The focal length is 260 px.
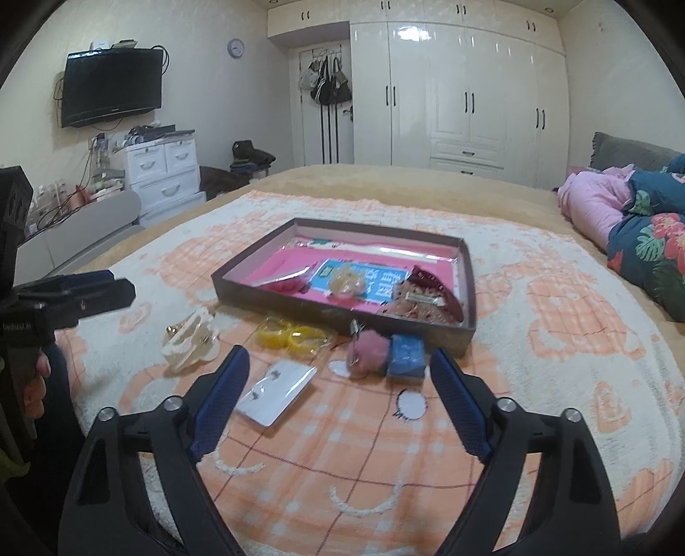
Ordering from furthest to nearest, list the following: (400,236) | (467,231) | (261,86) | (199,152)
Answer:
(261,86) > (199,152) > (467,231) > (400,236)

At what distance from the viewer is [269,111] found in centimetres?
256.3

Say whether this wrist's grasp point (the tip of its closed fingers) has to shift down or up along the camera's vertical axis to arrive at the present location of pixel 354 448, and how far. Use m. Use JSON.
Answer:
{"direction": "down", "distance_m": 0.079}

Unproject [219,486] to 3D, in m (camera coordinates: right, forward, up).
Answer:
(-0.081, 0.122, -0.138)

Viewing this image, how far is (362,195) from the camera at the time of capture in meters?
0.793

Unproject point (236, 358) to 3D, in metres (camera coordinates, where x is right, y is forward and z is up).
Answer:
(-0.043, 0.100, -0.032)

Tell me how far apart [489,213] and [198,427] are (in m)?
0.826

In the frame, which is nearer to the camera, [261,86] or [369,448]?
[369,448]

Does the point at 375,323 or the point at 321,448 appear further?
the point at 375,323

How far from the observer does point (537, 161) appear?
1.939 m

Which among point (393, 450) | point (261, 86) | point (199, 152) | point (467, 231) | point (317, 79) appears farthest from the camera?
point (317, 79)

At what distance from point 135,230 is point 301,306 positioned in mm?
1349

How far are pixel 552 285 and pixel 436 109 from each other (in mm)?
2544

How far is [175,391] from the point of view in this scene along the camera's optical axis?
0.187m

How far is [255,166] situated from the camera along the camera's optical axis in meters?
2.186

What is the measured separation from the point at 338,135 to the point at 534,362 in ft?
11.167

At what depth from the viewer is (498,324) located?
26.1cm

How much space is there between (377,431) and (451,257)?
12.49 inches

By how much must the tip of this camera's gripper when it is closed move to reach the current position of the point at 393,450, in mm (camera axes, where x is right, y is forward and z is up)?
(36, 23, -80)

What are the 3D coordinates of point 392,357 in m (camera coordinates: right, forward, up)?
(0.043, 0.207, -0.062)

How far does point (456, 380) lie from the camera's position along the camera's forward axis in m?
0.087

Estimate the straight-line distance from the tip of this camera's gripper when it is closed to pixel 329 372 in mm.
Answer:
103

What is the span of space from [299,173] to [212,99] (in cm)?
147.1

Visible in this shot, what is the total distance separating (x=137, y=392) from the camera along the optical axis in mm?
179

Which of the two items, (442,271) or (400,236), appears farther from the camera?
(400,236)

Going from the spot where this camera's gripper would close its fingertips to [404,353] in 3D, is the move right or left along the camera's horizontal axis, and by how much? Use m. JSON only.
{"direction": "right", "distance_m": 0.053}

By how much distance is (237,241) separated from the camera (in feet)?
1.574
